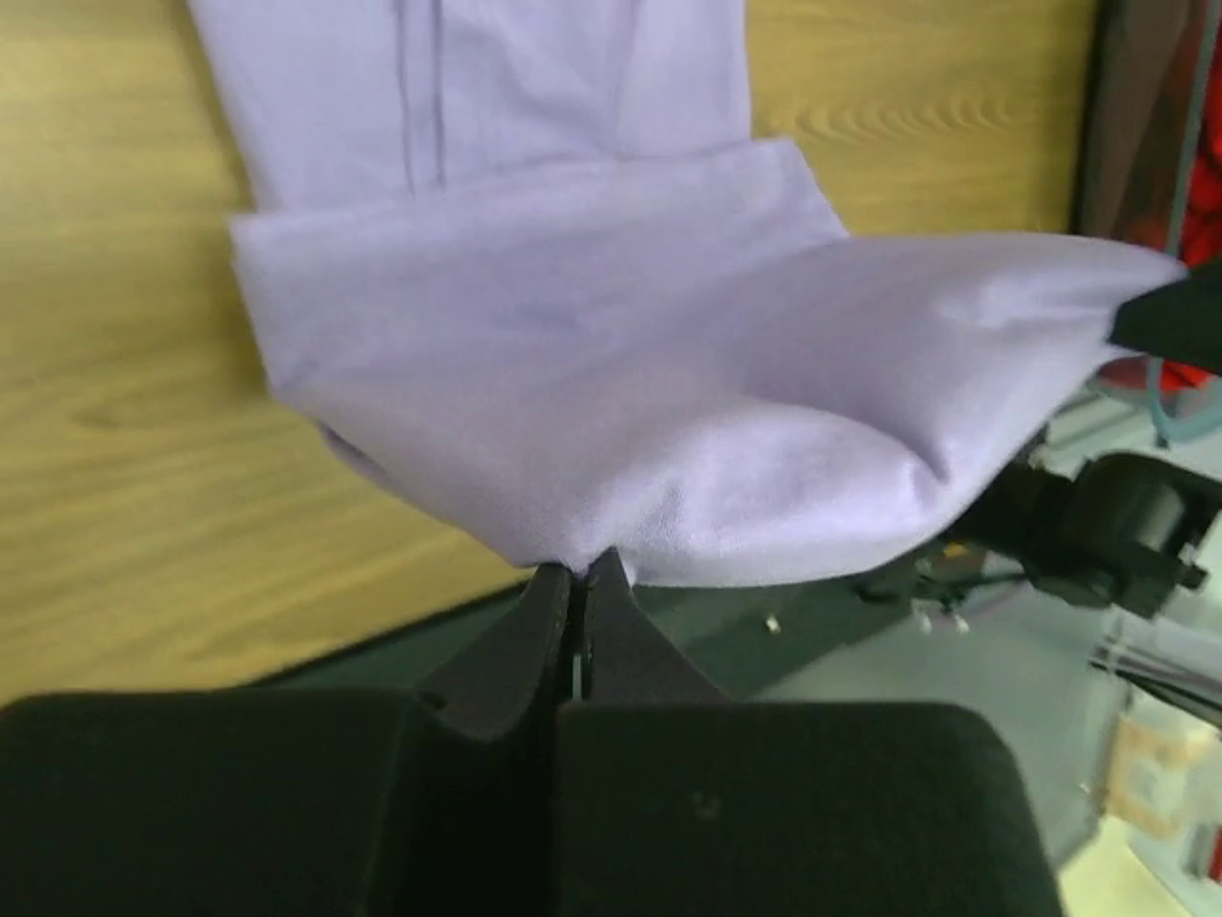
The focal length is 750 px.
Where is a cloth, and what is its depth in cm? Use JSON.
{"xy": [583, 316], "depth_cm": 30.5}
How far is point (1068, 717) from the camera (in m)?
0.740
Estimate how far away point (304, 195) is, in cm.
24.6
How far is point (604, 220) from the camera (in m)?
0.307
